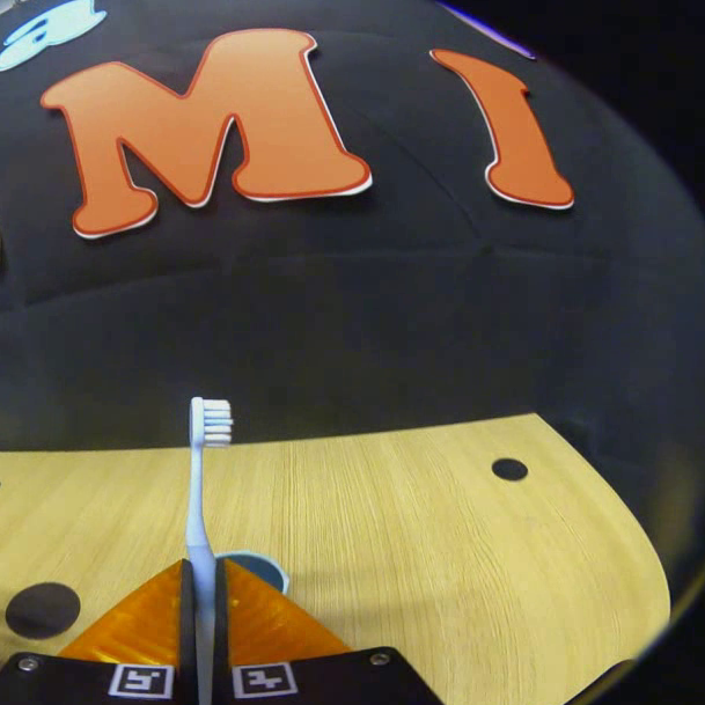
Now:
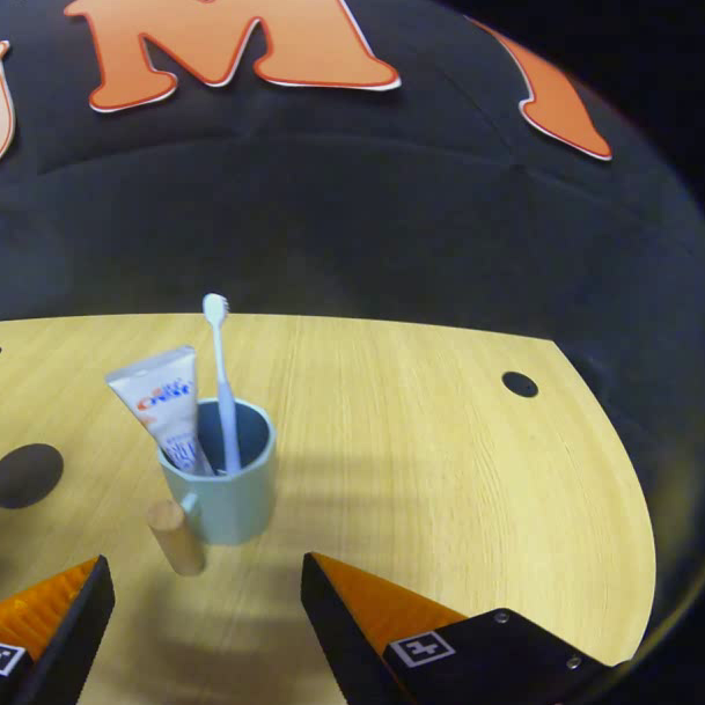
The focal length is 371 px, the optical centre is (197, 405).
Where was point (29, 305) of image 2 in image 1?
[24, 437]
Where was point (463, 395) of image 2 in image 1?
[456, 493]
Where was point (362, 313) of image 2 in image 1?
[350, 428]
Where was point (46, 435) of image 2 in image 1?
[59, 574]
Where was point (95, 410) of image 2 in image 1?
[104, 549]
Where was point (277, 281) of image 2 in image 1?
[266, 409]
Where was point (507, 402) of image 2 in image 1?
[499, 490]
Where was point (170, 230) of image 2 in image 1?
[159, 365]
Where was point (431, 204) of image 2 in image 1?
[404, 313]
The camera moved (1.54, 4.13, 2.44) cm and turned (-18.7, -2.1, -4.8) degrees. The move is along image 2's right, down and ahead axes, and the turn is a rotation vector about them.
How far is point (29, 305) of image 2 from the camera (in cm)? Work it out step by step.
In image 1: (24, 437)
Lens distortion: too large to triangulate
Depth by eye ≈ 69.9 cm
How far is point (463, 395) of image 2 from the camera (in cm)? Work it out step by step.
In image 1: (456, 493)
Lens distortion: too large to triangulate
Depth by eye ≈ 34.5 cm
